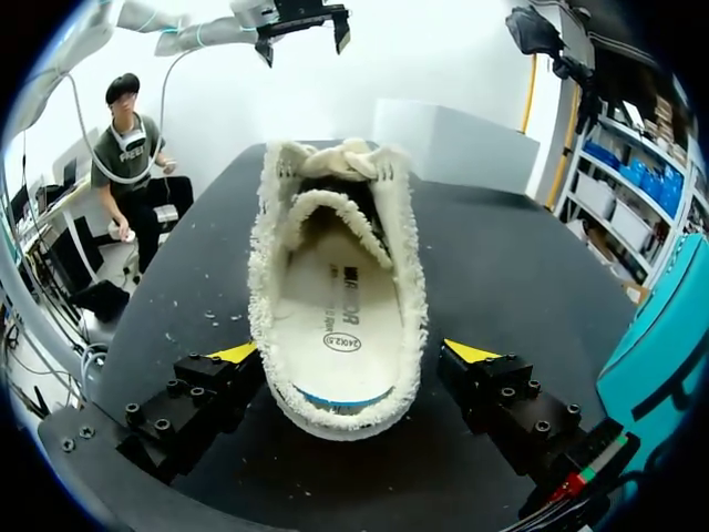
<question>For this image, determine the depth of the spot at pixel 246,176. (Unit: cm) A rough figure will do.</question>
<answer>It's about 36cm away.</answer>
<question>Seen from the camera, which is farther off, the spot at pixel 300,71 or the spot at pixel 296,345?</question>
<answer>The spot at pixel 300,71.</answer>
<question>Would you say the spot at pixel 379,129 lies more than 100cm from where the camera is?</question>
<answer>No.</answer>
